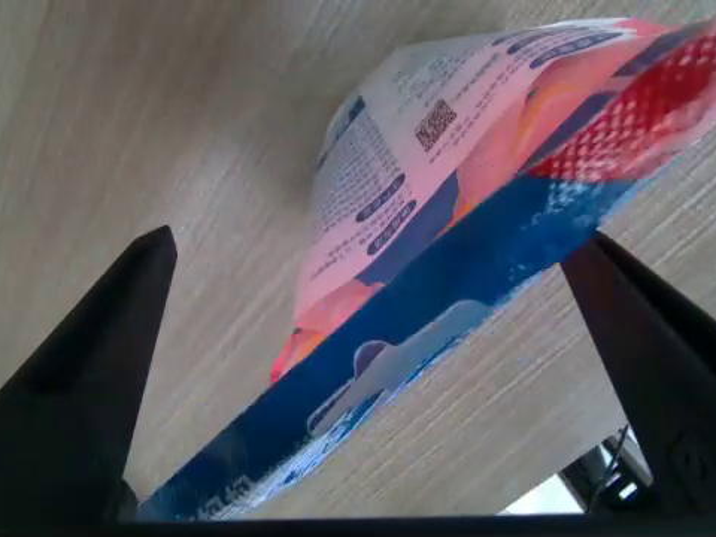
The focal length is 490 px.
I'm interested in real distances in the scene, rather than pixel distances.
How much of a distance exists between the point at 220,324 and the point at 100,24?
0.528 feet

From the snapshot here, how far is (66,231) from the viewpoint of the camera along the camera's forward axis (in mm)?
260

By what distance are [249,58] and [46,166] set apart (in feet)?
0.417

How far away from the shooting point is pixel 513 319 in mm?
257

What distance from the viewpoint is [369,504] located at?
0.319 m

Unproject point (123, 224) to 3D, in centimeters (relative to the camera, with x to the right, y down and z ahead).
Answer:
(-12.7, -2.4, 25.5)

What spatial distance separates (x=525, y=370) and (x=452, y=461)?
76 millimetres

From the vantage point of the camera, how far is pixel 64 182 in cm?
24.9

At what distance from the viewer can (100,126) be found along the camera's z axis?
234mm

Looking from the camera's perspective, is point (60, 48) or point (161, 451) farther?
point (161, 451)

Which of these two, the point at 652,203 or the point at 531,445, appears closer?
the point at 652,203

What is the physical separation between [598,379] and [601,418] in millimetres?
27

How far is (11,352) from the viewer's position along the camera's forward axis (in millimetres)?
300

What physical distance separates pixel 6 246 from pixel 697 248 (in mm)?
366

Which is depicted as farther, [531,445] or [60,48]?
[531,445]

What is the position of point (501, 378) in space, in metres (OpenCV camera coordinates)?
(0.078, 0.060, 0.272)

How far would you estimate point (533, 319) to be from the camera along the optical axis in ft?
0.844

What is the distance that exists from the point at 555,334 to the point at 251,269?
0.534ft

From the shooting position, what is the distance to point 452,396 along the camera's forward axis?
0.918ft

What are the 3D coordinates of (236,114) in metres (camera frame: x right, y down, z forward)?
(-0.057, -0.073, 0.225)

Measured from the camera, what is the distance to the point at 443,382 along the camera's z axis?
27.6cm
